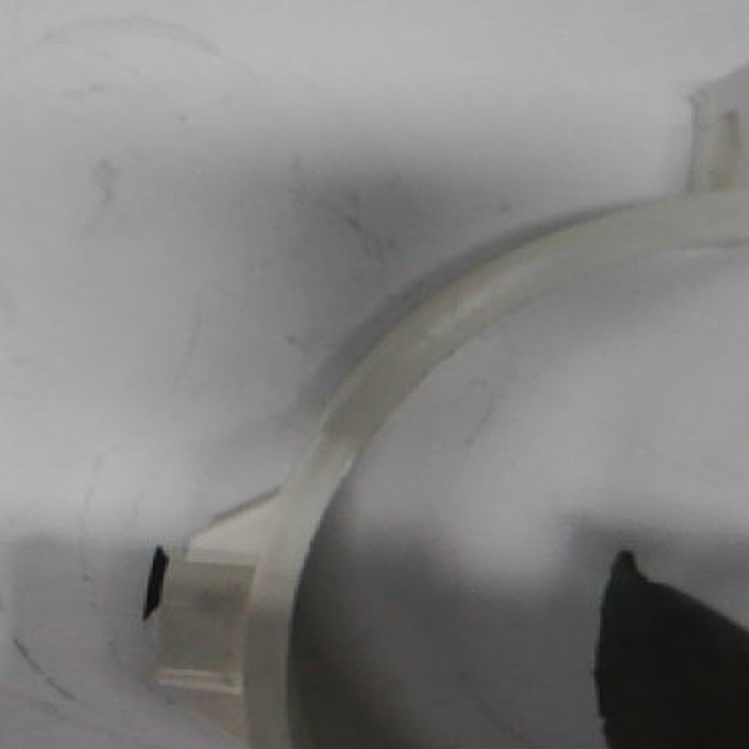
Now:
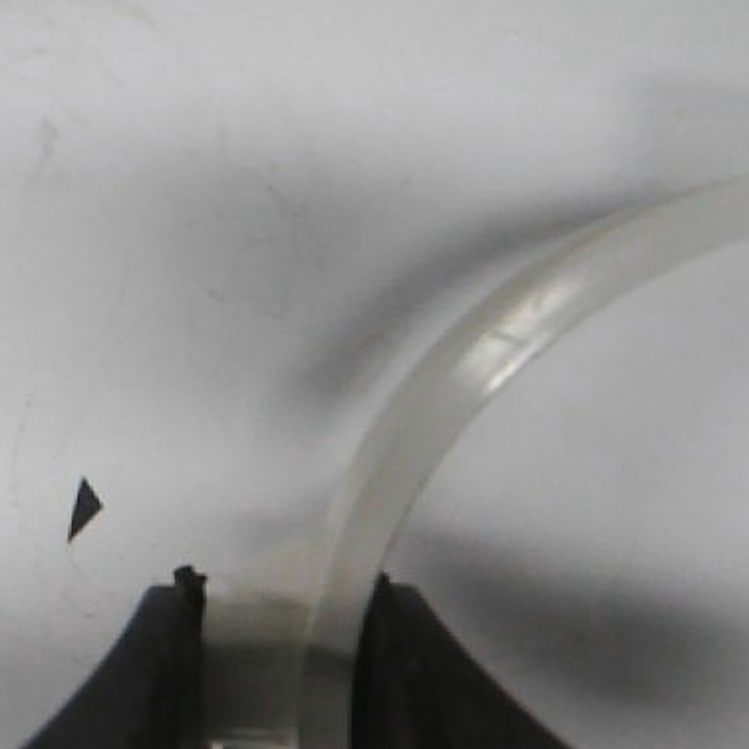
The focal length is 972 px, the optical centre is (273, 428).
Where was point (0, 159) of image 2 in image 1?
[59, 205]
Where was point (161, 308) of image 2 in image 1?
[238, 358]
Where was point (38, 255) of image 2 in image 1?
[102, 306]
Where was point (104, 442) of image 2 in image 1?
[180, 507]
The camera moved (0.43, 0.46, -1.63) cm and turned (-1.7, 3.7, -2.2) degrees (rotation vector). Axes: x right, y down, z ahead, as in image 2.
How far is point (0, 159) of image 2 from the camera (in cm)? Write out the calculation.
Same point in image 1: (59, 205)
Lens distortion: small
Corrected for the turn = (59, 205) rotated by (1.7, -3.7, 2.2) degrees = (0, 161)
Parallax in y = 161 − 159 = 2 px, too small to triangulate
Depth by eye ≈ 15.6 cm
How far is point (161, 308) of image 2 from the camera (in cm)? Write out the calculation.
Same point in image 1: (238, 358)
Lens distortion: small
Corrected for the turn = (238, 358) rotated by (1.7, -3.7, 2.2) degrees = (178, 326)
Parallax in y = 326 − 308 = 18 px
Pixels from centre = 326 − 428 = -102 px
Depth = (focal length × move down − pixels from centre × move ahead) / parallax = (972 × 0.46 − (-102) × (-1.63)) / 18 = (447.12 − 166.26) / 18 = 280.86 / 18 = 15.6 cm
